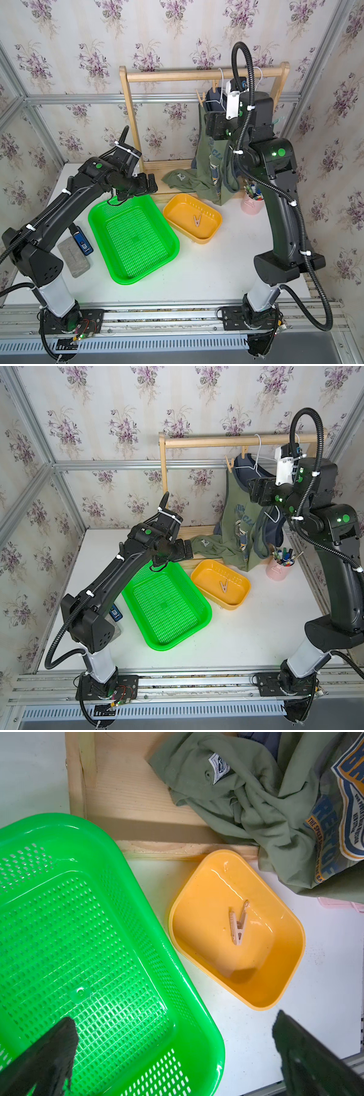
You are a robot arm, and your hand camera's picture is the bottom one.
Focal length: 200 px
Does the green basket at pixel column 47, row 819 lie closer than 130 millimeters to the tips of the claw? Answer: No
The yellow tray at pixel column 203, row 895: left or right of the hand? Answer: Right
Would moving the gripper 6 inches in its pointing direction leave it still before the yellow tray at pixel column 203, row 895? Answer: Yes
